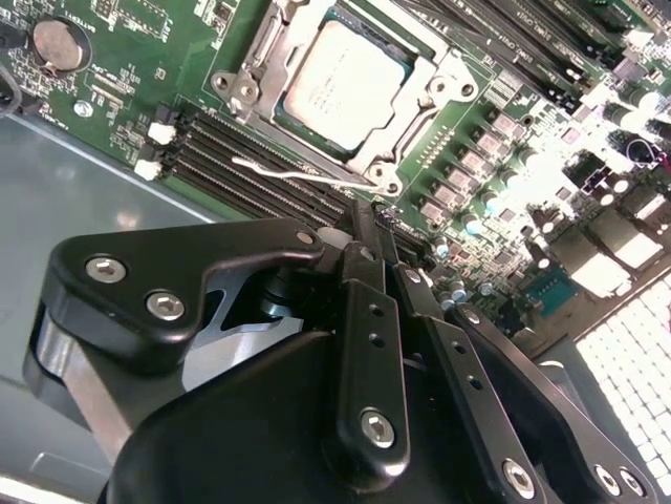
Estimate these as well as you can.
* **distance from the surface at 113,152 to the cpu cover @ 435,88:** 6.2 inches.
* **depth at the cpu cover @ 435,88:** 7.0 inches.
* **depth at the surface at 273,426:** 2.5 inches.
* **more distant of the surface at 435,62 / the surface at 491,272:** The surface at 491,272.
* **camera-to-surface at 113,152 distance:** 8.1 inches.
